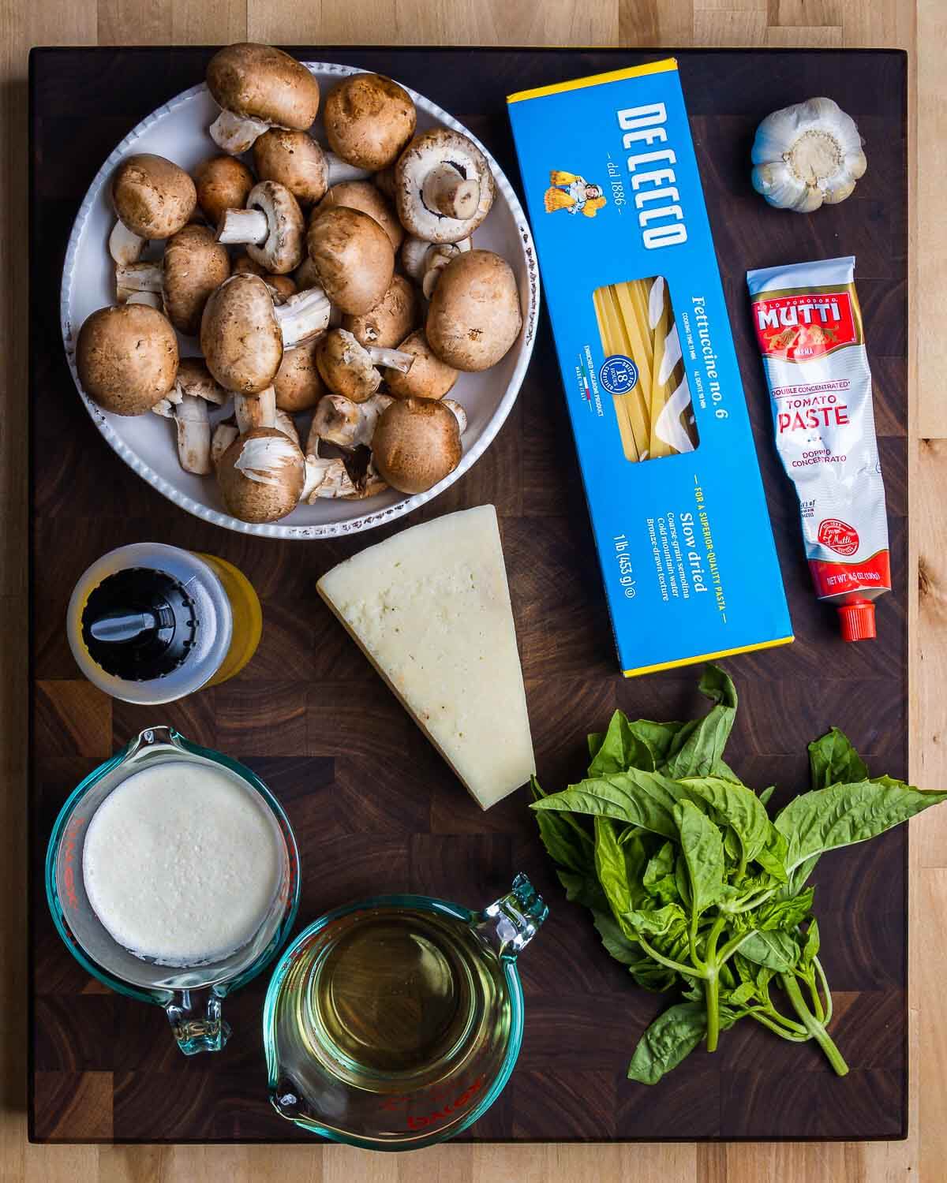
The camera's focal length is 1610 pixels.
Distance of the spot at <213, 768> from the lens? Around 69.2 cm
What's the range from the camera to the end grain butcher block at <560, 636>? Around 74.7 cm
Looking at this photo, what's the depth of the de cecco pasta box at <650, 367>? Around 72.9 cm
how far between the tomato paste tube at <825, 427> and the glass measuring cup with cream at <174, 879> Around 35.6 cm
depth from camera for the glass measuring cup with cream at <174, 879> Around 69.6 cm
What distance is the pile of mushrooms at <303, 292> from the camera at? Around 68.9 cm
